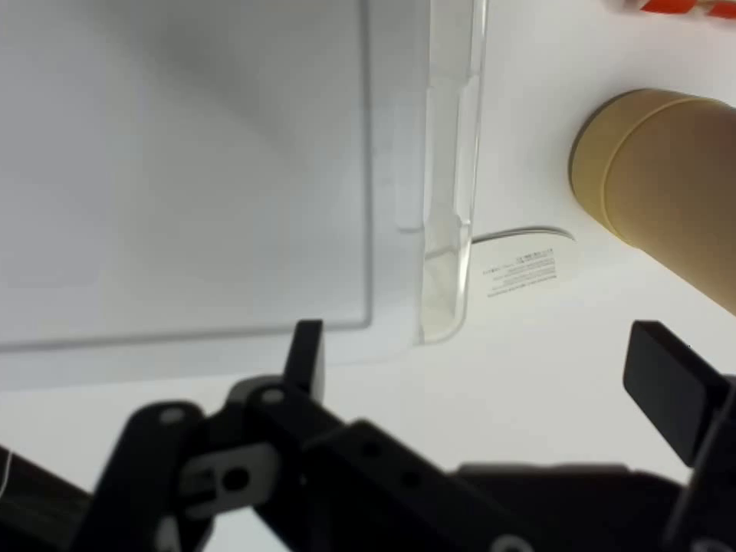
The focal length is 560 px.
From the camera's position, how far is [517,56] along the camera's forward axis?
1.157 ft

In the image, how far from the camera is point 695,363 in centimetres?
13.1

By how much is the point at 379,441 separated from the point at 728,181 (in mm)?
255

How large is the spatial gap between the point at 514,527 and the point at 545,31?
34.2 cm

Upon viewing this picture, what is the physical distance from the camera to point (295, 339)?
0.470 feet

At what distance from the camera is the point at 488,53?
1.148 feet

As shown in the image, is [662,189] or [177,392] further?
[177,392]

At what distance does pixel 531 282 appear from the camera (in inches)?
17.01

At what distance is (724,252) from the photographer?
0.266m

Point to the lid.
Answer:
(141, 192)

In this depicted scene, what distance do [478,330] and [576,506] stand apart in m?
0.364

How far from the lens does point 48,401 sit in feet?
1.337

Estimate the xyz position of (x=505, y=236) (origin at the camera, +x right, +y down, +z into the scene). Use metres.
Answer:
(0.100, -0.029, 0.410)

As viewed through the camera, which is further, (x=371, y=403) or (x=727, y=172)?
(x=371, y=403)

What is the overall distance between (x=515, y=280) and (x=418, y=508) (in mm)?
367

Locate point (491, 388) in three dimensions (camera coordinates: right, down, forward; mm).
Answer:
(104, 96, 478)

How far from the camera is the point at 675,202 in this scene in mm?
296
